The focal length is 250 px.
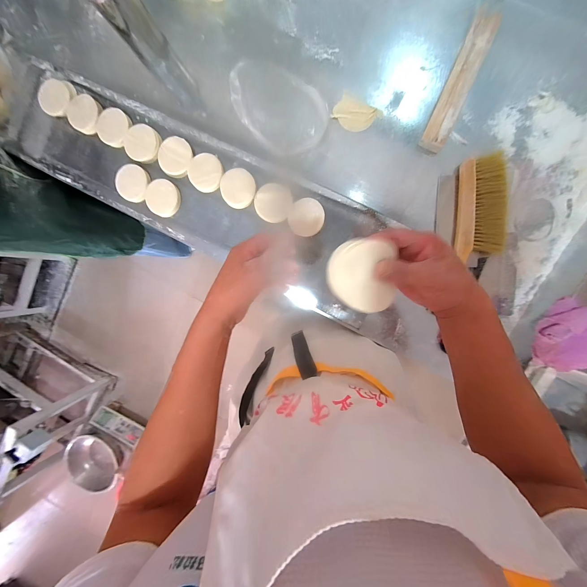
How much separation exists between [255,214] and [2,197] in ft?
2.233

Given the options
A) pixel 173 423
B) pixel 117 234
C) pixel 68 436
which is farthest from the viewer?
pixel 68 436

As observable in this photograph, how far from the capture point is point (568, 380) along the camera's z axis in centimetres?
141.4

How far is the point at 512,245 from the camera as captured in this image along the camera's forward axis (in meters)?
0.583

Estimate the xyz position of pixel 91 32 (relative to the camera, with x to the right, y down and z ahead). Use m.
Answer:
(-0.546, -0.706, 0.677)

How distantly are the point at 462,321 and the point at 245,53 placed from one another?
0.784 m

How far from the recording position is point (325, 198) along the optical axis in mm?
603

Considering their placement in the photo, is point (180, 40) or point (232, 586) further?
point (180, 40)

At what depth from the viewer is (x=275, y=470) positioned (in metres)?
0.225

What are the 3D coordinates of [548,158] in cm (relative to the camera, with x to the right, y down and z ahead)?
(57.2, -30.4, 56.3)

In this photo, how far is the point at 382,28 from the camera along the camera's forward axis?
58.8cm

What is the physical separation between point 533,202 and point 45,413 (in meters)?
2.136

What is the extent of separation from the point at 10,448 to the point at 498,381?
190.3 centimetres

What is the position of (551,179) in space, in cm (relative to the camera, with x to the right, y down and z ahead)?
(58.4, -25.8, 56.8)

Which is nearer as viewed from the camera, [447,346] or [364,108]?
[447,346]

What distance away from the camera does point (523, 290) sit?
59.3 cm

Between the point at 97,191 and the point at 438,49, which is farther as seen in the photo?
the point at 97,191

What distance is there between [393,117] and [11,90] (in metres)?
1.076

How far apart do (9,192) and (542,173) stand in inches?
52.64

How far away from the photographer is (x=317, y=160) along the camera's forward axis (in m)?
0.630

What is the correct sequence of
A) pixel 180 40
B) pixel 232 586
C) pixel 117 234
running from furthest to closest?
pixel 117 234, pixel 180 40, pixel 232 586

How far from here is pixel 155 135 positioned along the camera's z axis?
2.098 feet

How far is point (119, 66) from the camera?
2.196 ft
